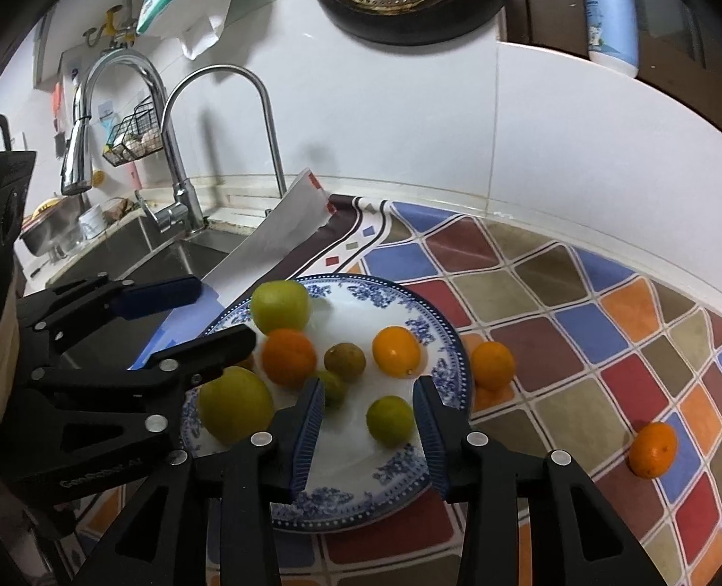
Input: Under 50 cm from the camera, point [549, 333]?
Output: Yes.
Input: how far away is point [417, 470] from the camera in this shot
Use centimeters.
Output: Around 13.7 cm.
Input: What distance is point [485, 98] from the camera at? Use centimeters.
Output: Around 23.3 cm.
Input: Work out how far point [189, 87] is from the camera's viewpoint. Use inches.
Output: Around 16.0 in.
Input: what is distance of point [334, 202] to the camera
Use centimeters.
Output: Around 38.2 cm.
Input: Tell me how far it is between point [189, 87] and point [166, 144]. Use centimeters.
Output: Around 16.1 cm.
